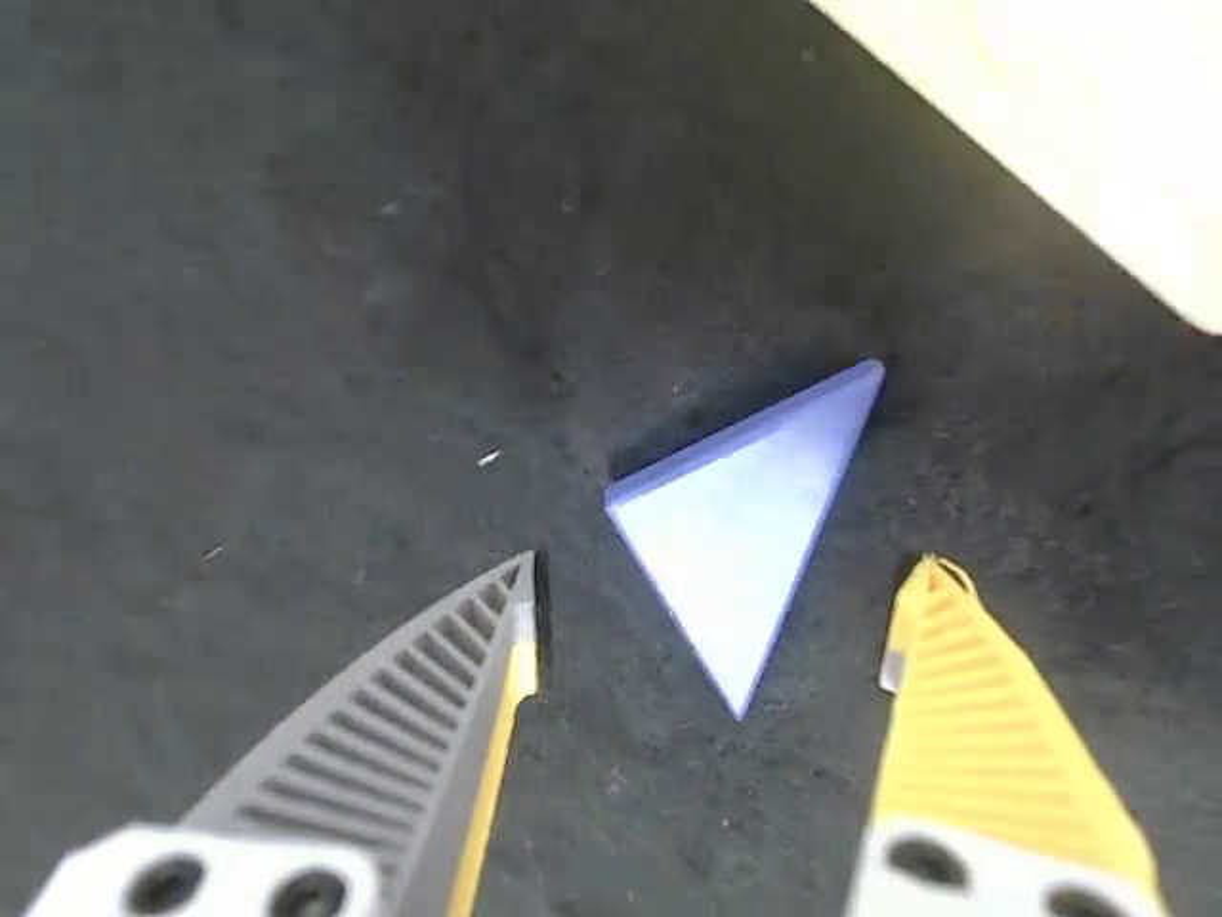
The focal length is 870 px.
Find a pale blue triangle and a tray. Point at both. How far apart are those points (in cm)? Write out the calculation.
Pale blue triangle: at (749, 522), depth ≈ 14.3 cm
Tray: at (1070, 115), depth ≈ 12.0 cm
Gap in the image plane ≈ 7.0 cm
Depth gap = 14.3 − 12.0 = 2.3 cm
Total distance = √(gap in the image plane² + depth gap²) = √(7.0² + 2.3²) = 7.4 cm
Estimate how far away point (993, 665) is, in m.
0.105
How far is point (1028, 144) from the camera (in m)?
0.122
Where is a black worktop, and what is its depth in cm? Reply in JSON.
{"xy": [289, 287], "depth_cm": 14.7}
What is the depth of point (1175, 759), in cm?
16.5
